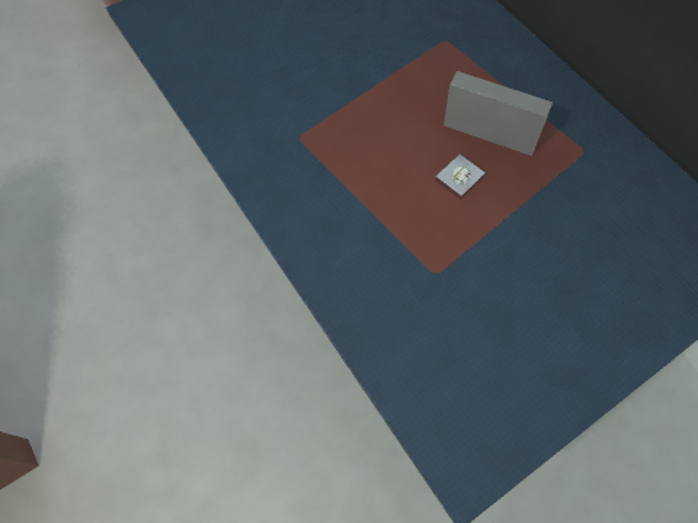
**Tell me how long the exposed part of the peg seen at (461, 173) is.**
11 mm

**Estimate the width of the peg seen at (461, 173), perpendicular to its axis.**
30 mm

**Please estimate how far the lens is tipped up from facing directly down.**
26 deg

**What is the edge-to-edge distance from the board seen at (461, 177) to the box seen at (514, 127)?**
59 mm

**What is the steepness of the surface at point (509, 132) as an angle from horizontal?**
90 deg

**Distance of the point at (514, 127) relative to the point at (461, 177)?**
130 mm

